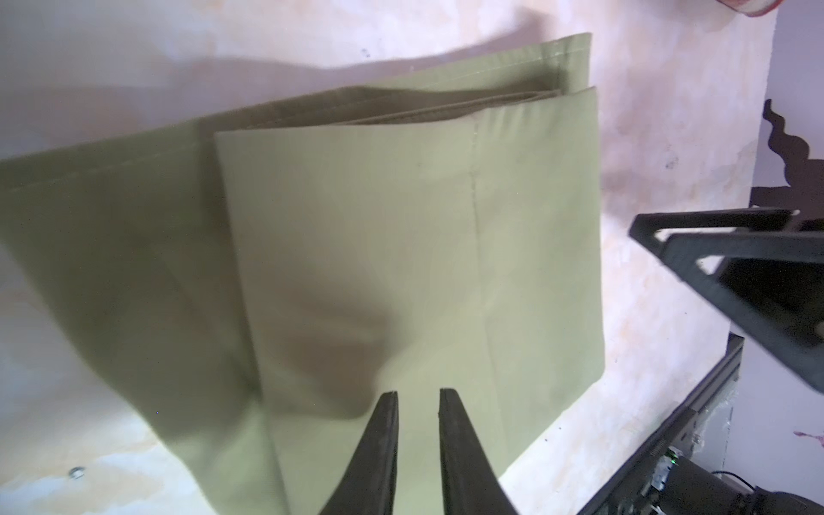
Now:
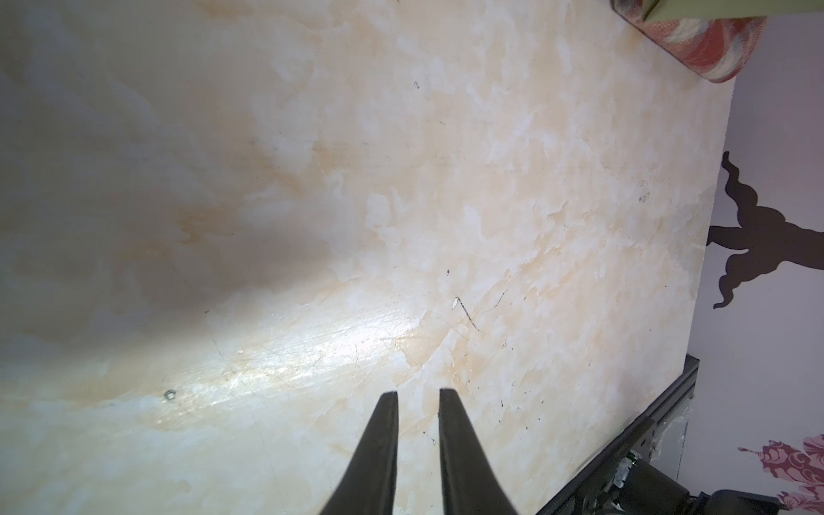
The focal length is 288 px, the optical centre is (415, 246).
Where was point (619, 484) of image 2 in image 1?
[659, 486]
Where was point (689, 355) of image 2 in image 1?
[732, 334]
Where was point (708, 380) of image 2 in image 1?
[755, 359]
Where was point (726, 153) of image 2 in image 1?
[768, 102]
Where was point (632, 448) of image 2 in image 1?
[672, 444]
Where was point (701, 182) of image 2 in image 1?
[740, 138]
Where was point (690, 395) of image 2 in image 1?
[735, 377]
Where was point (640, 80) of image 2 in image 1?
[661, 23]
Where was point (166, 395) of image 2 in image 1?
[72, 474]
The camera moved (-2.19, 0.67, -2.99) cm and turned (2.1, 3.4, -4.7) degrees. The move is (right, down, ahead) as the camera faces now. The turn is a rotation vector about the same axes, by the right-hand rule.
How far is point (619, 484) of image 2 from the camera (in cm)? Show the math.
In image 1: (659, 486)
Lens distortion: small, but non-square pixels can throw off triangulation
Depth ≈ 35.7 cm
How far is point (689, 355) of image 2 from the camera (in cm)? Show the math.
In image 1: (732, 334)
Lens distortion: small
Without the rotation = (732, 334) rotated by (-2.1, -3.4, 4.7) degrees = (692, 364)
Parallax in y = 364 − 355 = 9 px, too small to triangulate
Depth ≈ 54.7 cm
